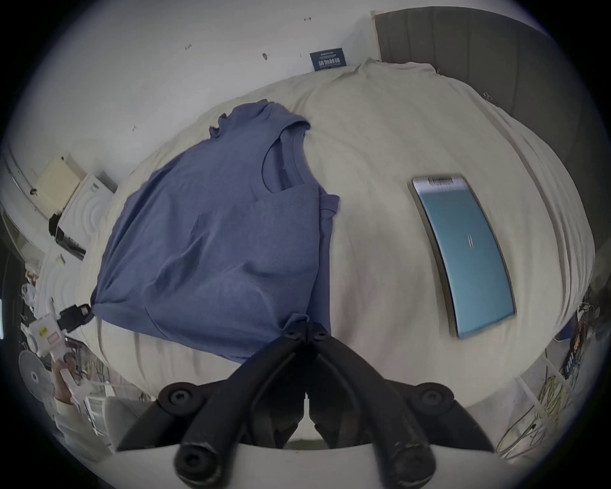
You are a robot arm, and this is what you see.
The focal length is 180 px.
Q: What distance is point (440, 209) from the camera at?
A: Looks like 13.7 centimetres.
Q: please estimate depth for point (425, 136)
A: Looks like 18.7 centimetres.
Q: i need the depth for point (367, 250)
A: It's roughly 14.9 centimetres from the lens.
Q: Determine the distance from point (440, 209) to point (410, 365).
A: Just about 13.7 centimetres.
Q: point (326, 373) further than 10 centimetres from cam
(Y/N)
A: N.
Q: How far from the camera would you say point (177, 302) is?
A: Approximately 16.2 centimetres.
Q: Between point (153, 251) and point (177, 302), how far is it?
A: Roughly 12.8 centimetres.
